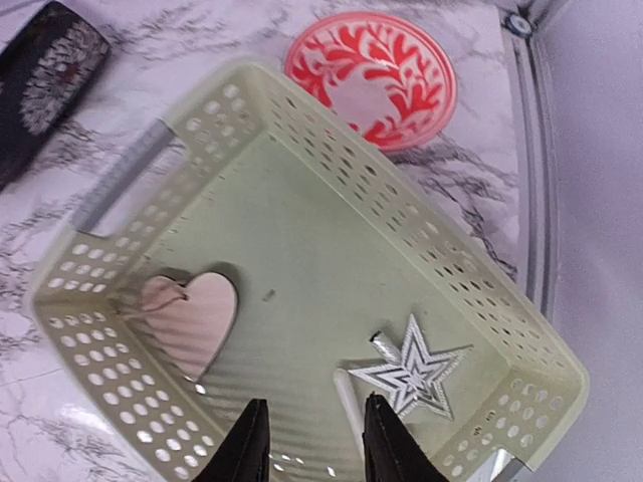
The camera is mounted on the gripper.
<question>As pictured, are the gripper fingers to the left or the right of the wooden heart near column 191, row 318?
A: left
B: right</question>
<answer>B</answer>
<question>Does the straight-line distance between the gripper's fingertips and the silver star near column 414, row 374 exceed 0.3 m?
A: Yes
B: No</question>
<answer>B</answer>
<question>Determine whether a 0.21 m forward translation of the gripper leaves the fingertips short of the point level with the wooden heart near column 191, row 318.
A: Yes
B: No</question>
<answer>B</answer>
